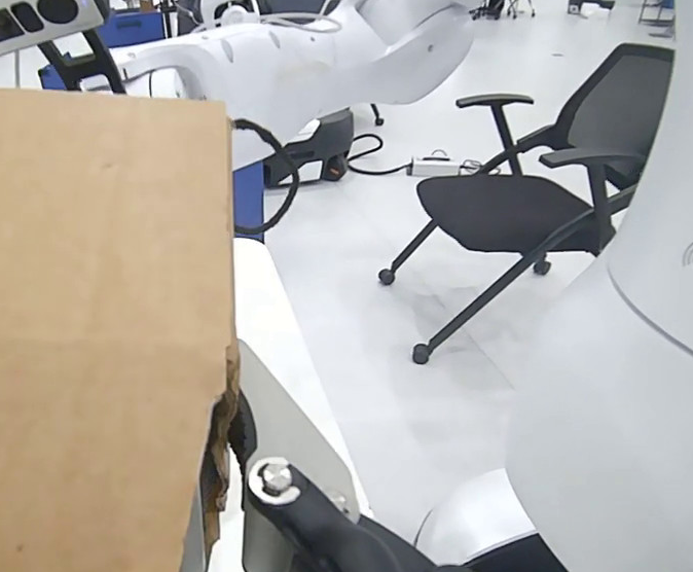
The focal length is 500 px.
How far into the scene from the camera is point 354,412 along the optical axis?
1381 mm

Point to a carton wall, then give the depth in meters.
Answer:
[10,328], 0.068 meters

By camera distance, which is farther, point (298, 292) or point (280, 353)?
point (298, 292)

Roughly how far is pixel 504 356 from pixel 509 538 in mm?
958

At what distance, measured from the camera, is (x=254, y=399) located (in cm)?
10.3

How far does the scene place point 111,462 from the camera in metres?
0.060

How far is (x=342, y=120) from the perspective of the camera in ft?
8.725

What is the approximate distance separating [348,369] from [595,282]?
4.003ft

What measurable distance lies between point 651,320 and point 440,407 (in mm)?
1193

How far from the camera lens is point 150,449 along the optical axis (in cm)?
6.2

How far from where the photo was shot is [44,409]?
0.061 meters

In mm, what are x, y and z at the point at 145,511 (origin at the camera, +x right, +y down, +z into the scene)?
(-25, 29, 57)

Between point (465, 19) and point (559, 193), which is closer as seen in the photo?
point (465, 19)

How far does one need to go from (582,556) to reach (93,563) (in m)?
0.374

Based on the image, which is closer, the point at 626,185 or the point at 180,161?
the point at 180,161

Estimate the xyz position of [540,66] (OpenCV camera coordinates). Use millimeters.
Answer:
(1634, -1884, 4942)

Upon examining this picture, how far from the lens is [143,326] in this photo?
0.075 m

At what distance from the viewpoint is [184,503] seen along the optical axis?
59 millimetres
